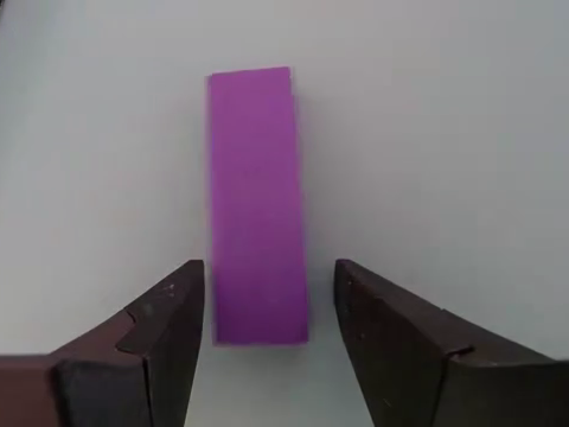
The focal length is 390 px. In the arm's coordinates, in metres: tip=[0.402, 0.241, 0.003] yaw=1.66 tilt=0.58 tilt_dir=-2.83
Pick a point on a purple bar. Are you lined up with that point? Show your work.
Purple bar: at (259, 204)
Spot straight below the gripper: (269, 284)
Error right in the picture ~ -0.001 m
Error up in the picture ~ 0.019 m
Picture right, in the arm's axes = (cos(yaw), sin(yaw)) = (cos(1.66), sin(1.66)) = (-0.089, 0.996)
Picture up, in the arm's axes = (-sin(yaw), cos(yaw)) = (-0.996, -0.089)
Move = error right * picture right + error up * picture up = -0.001 * (-0.089, 0.996) + 0.019 * (-0.996, -0.089) = (-0.019, -0.003) m
New position = tip + move = (0.402, 0.241) + (-0.019, -0.003) = (0.383, 0.238) m
Distance to move = sqrt((-0.019)**2 + (-0.003)**2) = 0.019 m
Lined up (within 0.02 m)? 0.019 < 0.02, so yes
